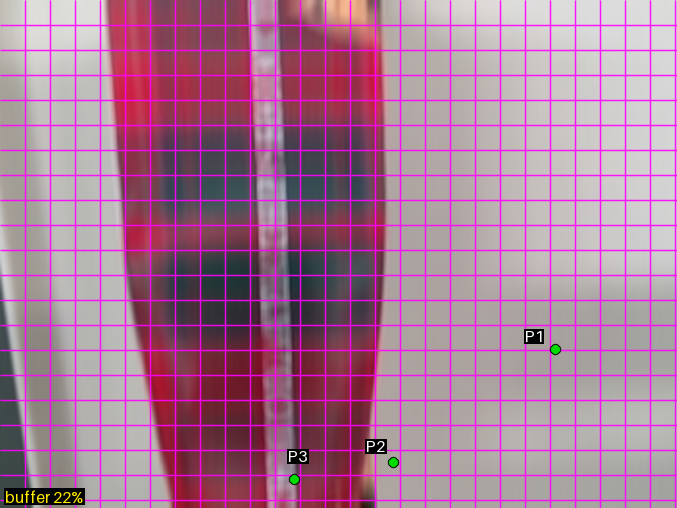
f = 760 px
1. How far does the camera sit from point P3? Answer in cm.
10.8 cm
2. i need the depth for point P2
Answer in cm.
22.6 cm
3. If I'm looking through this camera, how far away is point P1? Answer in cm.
21.7 cm
